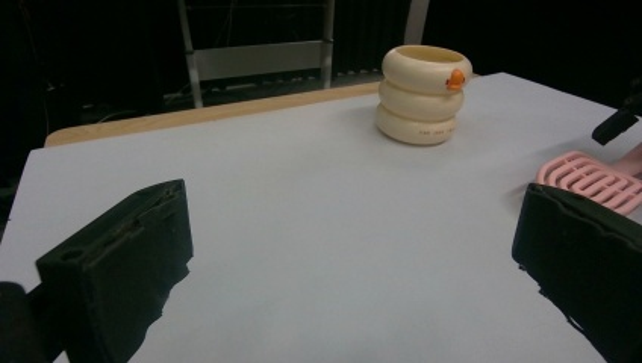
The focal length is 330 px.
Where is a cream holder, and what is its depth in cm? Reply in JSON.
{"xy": [424, 94], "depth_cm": 36.4}
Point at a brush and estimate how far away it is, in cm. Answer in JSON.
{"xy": [586, 177], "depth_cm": 30.0}
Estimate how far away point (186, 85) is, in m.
1.831
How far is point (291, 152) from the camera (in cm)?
37.5
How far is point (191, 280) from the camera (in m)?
0.224
